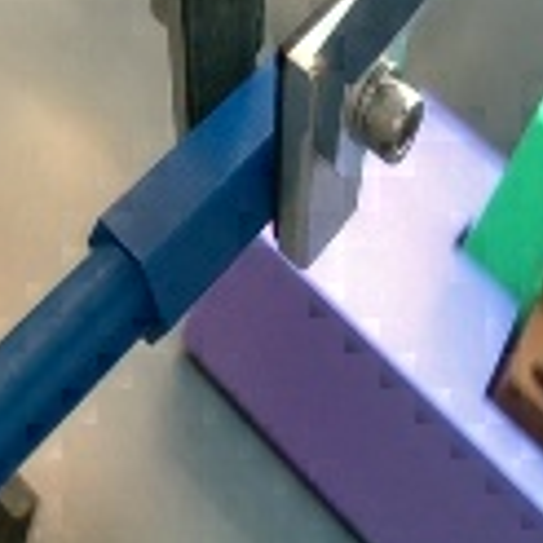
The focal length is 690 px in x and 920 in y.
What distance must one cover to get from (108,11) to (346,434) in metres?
0.297

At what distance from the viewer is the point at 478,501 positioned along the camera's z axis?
221mm

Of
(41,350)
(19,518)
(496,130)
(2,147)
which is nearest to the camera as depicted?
(41,350)

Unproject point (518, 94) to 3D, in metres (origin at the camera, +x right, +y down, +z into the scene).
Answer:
(0.167, -0.089, 0.483)

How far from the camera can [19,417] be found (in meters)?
0.111

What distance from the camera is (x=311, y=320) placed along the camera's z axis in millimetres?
237

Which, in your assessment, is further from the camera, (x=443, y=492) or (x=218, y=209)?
(x=443, y=492)

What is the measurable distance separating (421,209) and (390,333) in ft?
0.306

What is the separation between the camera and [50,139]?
1.056 feet

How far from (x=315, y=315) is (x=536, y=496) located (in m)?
0.081

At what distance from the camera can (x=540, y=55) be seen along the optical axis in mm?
476

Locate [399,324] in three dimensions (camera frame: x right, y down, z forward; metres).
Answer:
(0.044, 0.014, 0.243)

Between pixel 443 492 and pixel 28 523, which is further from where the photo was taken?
pixel 443 492

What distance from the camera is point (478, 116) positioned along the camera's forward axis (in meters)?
0.494

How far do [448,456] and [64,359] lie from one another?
146 millimetres

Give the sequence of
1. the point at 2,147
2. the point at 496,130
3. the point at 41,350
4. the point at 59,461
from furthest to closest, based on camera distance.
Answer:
the point at 496,130 → the point at 2,147 → the point at 59,461 → the point at 41,350

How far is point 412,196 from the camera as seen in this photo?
32.4 cm

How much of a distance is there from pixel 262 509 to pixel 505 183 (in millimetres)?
148

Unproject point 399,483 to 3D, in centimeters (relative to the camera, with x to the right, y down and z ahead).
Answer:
(4.3, 5.4, 23.4)

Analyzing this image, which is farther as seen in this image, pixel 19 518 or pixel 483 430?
pixel 483 430

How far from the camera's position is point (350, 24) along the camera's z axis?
4.55 inches

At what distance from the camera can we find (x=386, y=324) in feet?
0.785

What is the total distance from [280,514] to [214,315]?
0.195ft
